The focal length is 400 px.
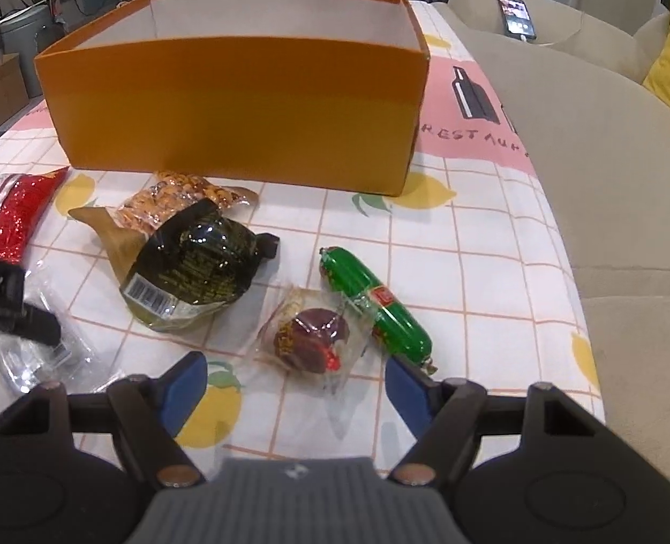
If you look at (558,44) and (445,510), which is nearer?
(445,510)

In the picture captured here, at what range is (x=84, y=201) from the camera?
0.27 metres

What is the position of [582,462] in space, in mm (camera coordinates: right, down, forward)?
(45, 33, 55)

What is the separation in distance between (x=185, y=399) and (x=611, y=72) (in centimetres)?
102.8

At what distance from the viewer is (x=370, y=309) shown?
0.20m

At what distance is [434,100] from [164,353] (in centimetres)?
38.0

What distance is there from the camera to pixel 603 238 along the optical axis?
30.8cm

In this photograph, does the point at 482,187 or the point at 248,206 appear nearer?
the point at 248,206

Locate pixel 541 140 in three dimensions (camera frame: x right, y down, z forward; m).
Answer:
(0.236, -0.146, 0.395)

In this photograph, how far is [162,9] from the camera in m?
0.36

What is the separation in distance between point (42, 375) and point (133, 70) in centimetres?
20.4

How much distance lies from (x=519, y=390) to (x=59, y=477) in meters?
0.21

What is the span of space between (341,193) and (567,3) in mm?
2496

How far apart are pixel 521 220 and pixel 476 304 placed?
10.1cm

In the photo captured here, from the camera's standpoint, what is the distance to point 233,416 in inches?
7.18

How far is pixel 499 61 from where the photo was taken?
1.848 feet

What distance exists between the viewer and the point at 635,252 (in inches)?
11.80

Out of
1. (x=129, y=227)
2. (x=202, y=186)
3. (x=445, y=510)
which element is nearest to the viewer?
(x=445, y=510)

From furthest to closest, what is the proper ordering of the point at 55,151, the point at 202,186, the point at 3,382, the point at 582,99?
the point at 582,99
the point at 55,151
the point at 202,186
the point at 3,382

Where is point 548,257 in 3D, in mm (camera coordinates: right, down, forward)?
(158, -10, 268)

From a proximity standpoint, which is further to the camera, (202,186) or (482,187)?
(482,187)

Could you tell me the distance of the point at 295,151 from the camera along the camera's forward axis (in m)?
0.27

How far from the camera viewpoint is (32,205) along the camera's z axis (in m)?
0.24
